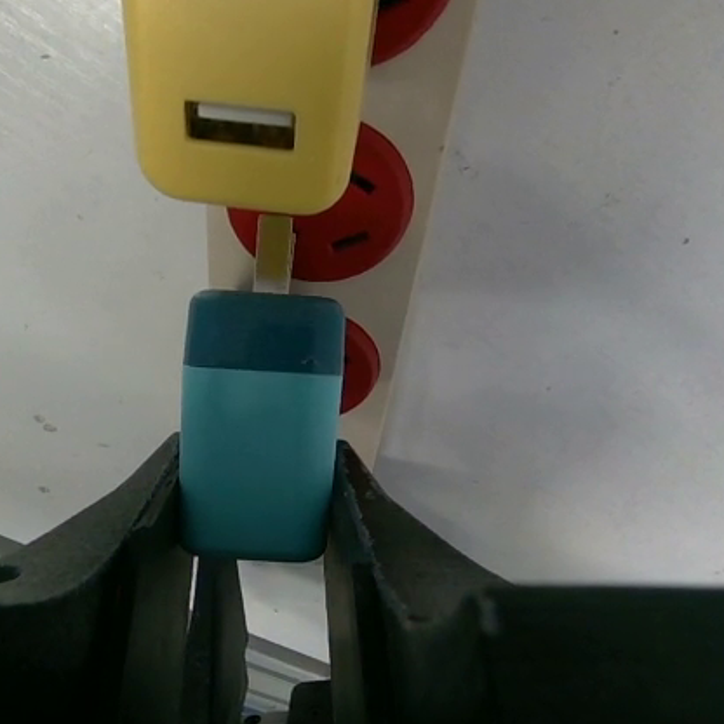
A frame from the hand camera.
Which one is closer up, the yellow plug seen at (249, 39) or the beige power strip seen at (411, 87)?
The yellow plug
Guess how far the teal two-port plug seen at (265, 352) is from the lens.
Approx. 11.4 centimeters
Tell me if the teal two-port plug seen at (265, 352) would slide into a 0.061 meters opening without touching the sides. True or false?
True
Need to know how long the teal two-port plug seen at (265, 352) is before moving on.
Approx. 4.6 centimeters
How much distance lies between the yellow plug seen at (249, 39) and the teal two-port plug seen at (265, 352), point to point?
Approx. 5.4 centimeters
